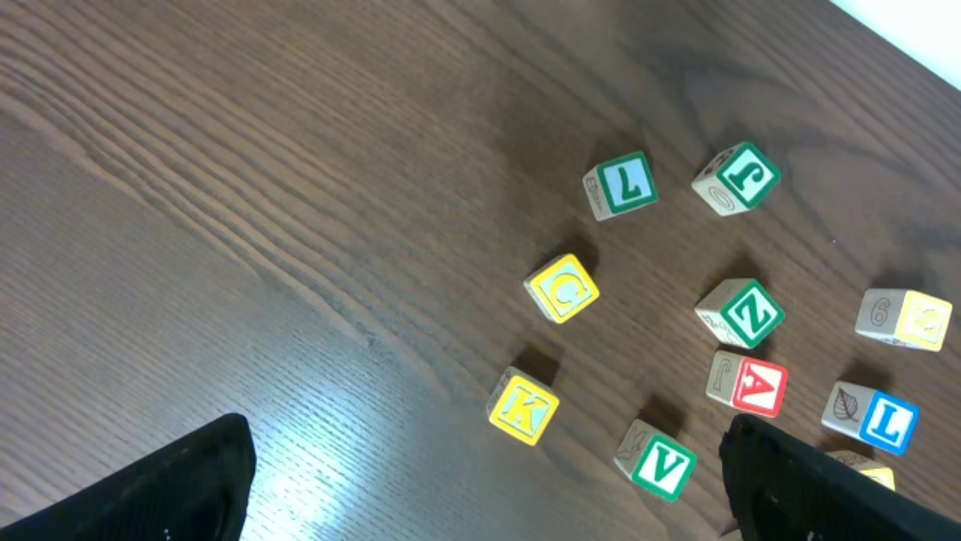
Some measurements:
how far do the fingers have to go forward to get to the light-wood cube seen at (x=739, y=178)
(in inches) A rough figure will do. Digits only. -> 8
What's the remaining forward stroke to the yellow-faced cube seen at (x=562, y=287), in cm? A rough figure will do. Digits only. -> 17
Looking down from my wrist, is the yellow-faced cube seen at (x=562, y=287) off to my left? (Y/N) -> N
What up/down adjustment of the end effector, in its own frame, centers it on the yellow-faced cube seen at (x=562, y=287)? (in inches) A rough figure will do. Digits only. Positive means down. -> 2
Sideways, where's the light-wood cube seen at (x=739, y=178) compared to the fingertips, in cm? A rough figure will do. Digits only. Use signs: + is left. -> -15
